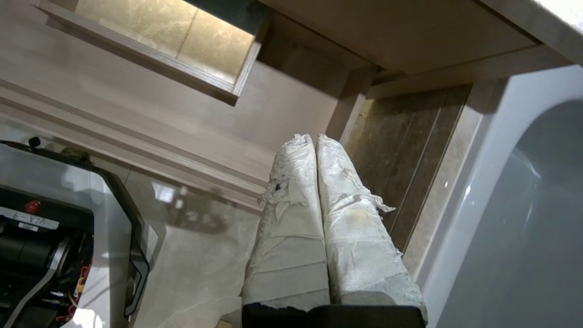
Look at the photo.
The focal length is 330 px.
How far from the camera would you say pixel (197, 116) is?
77.1 centimetres
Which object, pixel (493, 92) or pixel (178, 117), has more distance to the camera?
Pixel (178, 117)
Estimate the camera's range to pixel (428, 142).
67.0 centimetres
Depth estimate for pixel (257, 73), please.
79.8 centimetres
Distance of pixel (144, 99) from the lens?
73.6 centimetres
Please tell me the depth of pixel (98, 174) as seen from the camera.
76.5 centimetres
